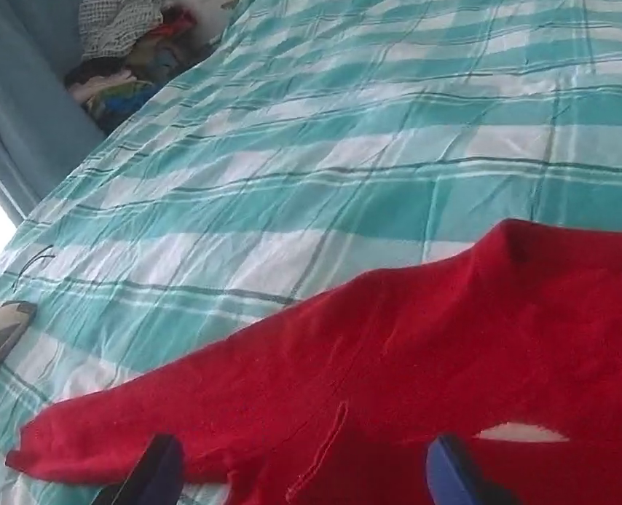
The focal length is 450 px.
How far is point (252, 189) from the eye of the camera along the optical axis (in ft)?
1.726

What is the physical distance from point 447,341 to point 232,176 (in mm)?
403

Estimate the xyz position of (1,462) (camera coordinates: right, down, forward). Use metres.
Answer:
(-0.370, 0.232, 0.395)

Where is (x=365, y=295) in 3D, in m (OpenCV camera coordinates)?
(0.038, 0.030, 0.313)

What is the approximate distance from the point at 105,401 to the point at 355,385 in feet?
0.824

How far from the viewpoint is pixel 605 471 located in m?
0.160

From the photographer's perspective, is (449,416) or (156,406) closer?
(449,416)

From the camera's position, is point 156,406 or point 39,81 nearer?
point 156,406

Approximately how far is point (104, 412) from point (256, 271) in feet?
0.643

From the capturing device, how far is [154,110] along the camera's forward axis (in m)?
1.178

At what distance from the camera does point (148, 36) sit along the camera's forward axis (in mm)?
1912

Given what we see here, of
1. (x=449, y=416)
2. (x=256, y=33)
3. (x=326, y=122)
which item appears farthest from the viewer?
(x=256, y=33)

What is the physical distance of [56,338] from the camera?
53.1 centimetres

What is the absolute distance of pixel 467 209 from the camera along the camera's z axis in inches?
13.34

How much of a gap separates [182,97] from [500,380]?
1143 millimetres

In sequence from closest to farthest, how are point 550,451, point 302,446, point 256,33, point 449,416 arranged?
point 550,451 < point 449,416 < point 302,446 < point 256,33

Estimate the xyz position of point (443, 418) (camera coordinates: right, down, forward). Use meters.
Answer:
(0.075, 0.090, 0.229)

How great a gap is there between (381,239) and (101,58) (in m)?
2.079

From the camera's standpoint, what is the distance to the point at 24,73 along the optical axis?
1.556 m

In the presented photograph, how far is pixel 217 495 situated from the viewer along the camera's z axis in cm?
26.7

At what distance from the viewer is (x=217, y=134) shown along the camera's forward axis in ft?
2.464

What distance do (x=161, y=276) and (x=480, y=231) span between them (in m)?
0.339
